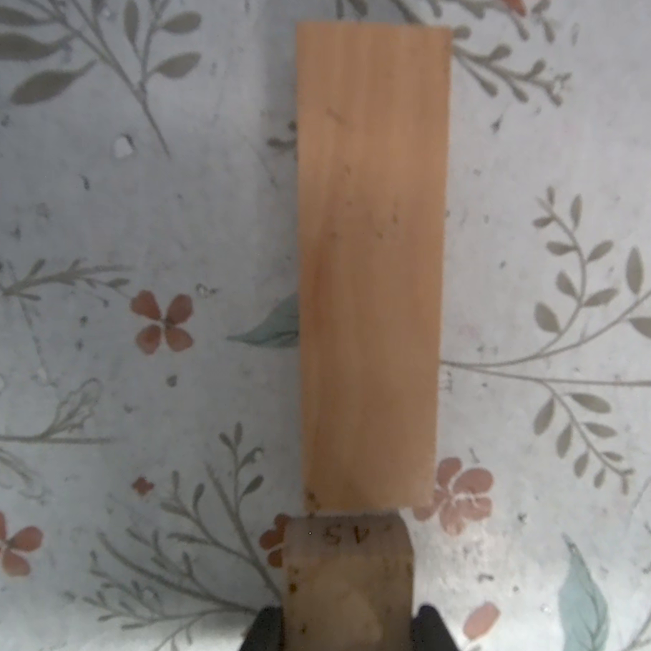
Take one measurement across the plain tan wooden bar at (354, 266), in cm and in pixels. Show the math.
Actual span: about 2.3 cm
Edges: (299, 267), (441, 266)
Span in pixels = sqrt((441 - 299)^2 + (267 - 266)^2) = 142 px
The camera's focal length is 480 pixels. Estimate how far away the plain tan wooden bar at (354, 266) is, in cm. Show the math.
Depth = focal length * actual span / span in pixels = 480 * 2.3 / 142 = 7.8 cm
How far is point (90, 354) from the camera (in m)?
0.091
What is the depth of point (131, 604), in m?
0.100
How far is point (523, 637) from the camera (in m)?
0.109
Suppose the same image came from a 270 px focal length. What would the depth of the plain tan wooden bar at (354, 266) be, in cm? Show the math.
Depth = focal length * actual span / span in pixels = 270 * 2.3 / 142 = 4.4 cm
